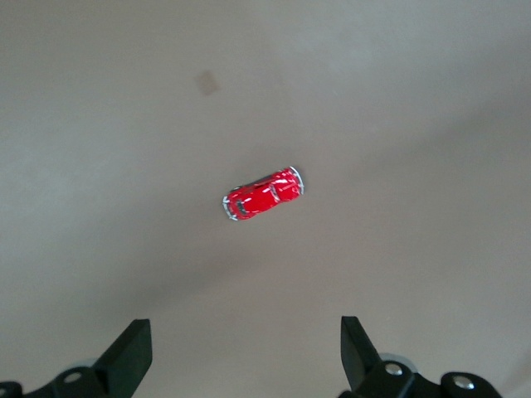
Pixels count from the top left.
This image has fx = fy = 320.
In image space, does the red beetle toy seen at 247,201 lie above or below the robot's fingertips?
Above.
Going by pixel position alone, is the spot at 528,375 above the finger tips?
No.
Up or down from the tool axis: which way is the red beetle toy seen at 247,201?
Up.
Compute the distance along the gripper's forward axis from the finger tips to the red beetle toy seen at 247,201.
29.0cm.
